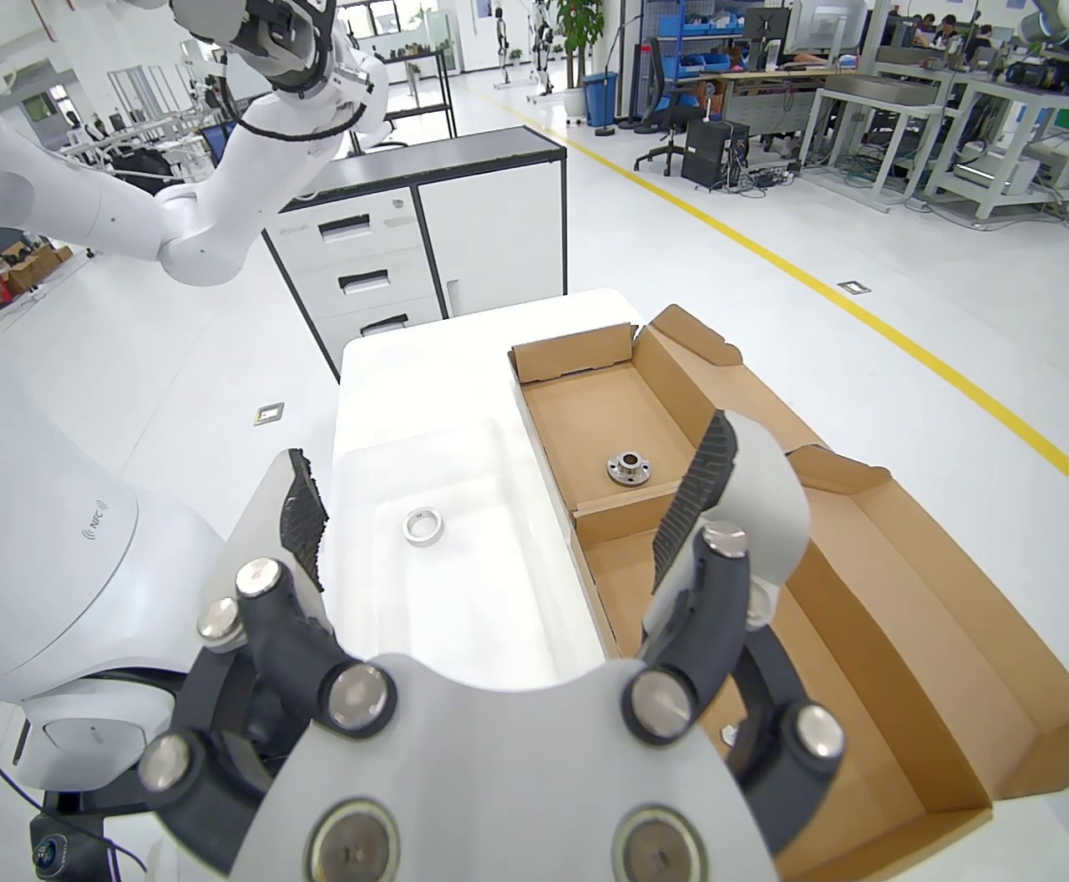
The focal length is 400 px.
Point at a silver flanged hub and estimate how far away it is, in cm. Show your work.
Location: (629, 469)
Opposite edges: (607, 468), (650, 468)
Size in the image = 650 - 607 = 43 px
Real size ≈ 5.6 cm
Distance = focal length * real size / size in the image = 400 * 5.6 / 43 = 52.1 cm
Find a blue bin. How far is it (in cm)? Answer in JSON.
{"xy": [599, 105], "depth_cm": 450.2}
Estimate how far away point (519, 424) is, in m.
0.615
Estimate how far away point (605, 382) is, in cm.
66.6
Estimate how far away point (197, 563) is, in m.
0.419
